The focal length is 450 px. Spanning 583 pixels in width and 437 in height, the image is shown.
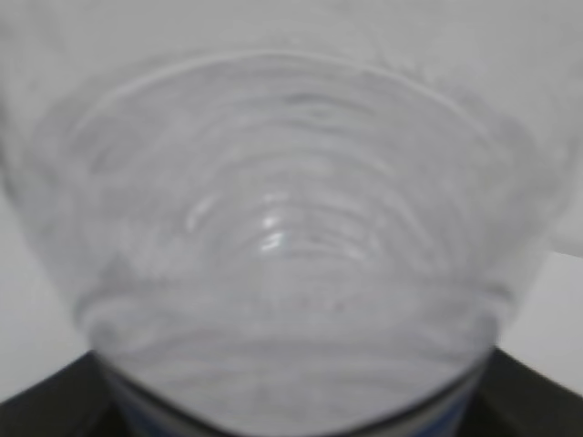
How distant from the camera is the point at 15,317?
273mm

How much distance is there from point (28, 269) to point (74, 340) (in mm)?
78

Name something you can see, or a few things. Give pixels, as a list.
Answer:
- bottle (291,228)

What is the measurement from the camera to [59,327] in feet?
0.88

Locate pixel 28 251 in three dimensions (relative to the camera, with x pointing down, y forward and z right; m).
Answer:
(0.035, 0.321, -0.188)

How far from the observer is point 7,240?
1.084 feet

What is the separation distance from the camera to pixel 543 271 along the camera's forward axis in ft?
1.05

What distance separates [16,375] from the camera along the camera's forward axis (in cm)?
24.1

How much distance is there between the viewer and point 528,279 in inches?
12.31

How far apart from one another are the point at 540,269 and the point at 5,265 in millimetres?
375

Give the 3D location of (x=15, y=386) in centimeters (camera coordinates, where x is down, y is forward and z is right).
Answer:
(9.7, 23.6, -14.6)

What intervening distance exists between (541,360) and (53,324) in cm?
28.7

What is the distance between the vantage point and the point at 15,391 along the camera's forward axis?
9.21 inches

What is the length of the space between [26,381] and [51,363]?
0.045 ft

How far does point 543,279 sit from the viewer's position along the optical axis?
31.4 centimetres
